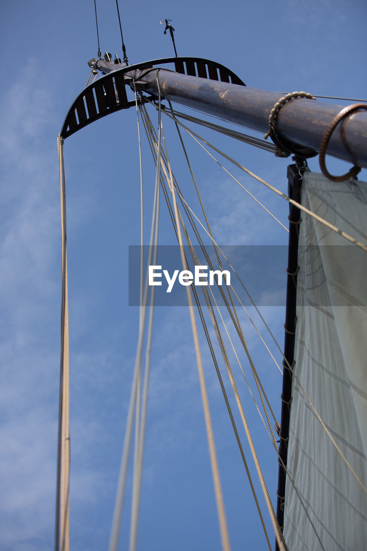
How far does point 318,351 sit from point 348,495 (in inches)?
53.4

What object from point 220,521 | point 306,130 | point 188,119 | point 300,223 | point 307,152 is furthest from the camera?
point 188,119

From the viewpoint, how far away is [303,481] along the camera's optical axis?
5.09 metres

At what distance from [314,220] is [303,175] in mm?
436

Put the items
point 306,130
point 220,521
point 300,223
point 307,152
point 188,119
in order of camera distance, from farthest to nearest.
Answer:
point 188,119 > point 300,223 > point 307,152 > point 306,130 > point 220,521

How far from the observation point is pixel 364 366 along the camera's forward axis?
328 centimetres

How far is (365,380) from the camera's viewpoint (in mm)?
3234

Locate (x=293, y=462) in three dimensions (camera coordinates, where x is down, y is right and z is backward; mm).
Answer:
(2360, 1387, -5398)

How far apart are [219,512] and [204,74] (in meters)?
7.32

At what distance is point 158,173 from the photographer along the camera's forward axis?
457cm

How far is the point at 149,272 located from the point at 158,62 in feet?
14.6

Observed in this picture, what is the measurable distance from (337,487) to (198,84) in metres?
4.47

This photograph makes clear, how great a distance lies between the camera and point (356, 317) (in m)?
3.43

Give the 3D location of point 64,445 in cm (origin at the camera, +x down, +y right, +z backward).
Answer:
(120, -84, -304)

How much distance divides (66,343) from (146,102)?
4820mm

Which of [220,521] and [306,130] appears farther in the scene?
[306,130]

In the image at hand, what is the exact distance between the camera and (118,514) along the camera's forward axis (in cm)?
219

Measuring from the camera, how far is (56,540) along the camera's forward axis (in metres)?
2.39

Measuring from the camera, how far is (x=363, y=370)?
326 cm

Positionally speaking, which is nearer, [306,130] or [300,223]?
[306,130]

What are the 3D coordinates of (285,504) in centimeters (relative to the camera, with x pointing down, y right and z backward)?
(310, 138, -582)

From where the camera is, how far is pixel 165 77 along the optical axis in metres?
5.80

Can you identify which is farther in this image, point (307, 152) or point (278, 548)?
point (278, 548)
